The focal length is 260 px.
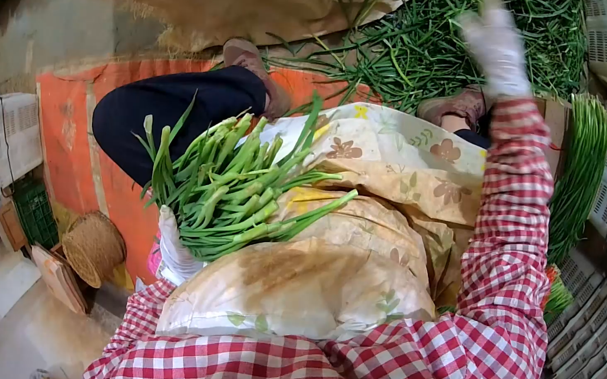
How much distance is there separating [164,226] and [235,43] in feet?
1.496

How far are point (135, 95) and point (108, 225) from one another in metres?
0.930

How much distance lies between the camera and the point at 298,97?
2.003 ft

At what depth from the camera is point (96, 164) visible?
2.656 feet

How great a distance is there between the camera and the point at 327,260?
0.694ft

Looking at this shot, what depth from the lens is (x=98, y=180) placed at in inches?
32.77

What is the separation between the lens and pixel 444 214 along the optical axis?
311mm

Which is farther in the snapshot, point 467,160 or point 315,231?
point 467,160

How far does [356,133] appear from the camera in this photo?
379mm

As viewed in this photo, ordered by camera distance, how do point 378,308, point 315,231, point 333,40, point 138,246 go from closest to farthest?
point 378,308 → point 315,231 → point 333,40 → point 138,246

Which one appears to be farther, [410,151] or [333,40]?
[333,40]

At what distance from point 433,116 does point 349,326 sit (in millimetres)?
525

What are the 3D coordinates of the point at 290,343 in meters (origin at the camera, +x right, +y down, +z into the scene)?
(-0.008, 0.098, 0.141)

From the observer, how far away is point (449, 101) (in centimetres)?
52.1

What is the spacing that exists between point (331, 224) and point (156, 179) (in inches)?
8.06

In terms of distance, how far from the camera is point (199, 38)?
1.810ft

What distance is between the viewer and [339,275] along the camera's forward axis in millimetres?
212

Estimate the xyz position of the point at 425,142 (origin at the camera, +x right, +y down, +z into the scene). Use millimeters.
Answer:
(253, -97, 478)

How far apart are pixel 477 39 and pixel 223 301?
384 millimetres

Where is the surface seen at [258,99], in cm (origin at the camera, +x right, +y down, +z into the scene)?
(-9.7, -20.0, 53.1)

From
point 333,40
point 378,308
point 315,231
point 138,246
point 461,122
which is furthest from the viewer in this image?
point 138,246

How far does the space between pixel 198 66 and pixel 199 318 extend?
651 millimetres
